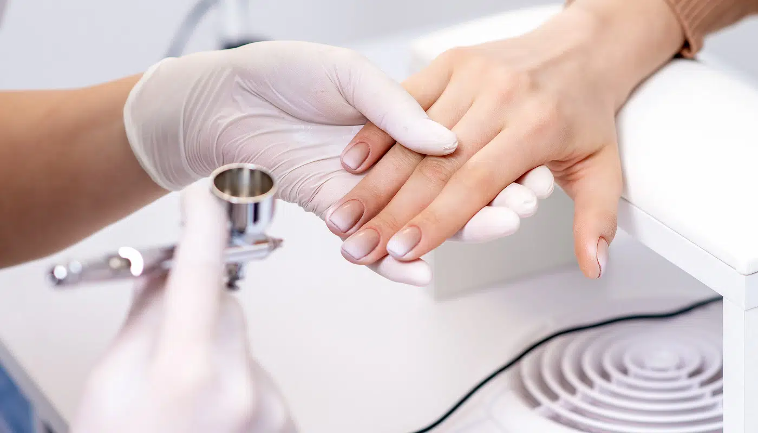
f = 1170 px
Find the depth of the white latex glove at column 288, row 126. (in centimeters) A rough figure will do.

66 cm

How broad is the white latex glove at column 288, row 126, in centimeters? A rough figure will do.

9 cm

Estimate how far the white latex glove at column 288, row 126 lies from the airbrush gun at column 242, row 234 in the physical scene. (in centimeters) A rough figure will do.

26 cm

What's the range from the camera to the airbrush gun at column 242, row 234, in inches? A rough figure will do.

16 in

